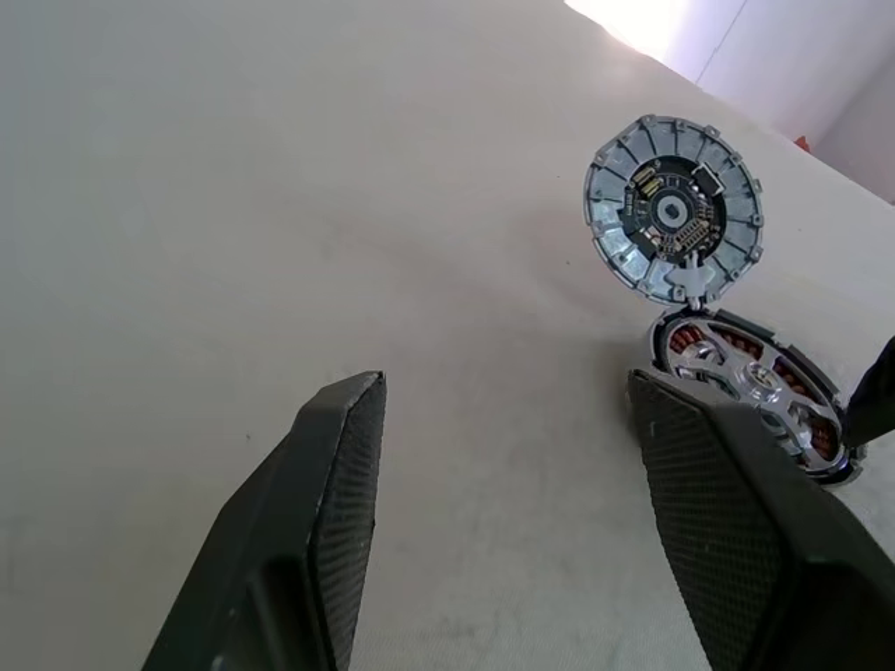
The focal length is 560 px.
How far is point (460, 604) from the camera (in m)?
0.147
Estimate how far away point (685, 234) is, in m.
0.233
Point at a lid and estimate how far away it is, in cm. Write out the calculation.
Position in the image: (673, 208)
Edges: (615, 137), (732, 283)
Span in the image = sqrt((732 - 615)^2 + (283 - 137)^2) = 187 px
True span: about 7.8 cm
Distance = focal length * true span / span in the image = 560 * 7.8 / 187 = 23.4 cm
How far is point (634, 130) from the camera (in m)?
0.230
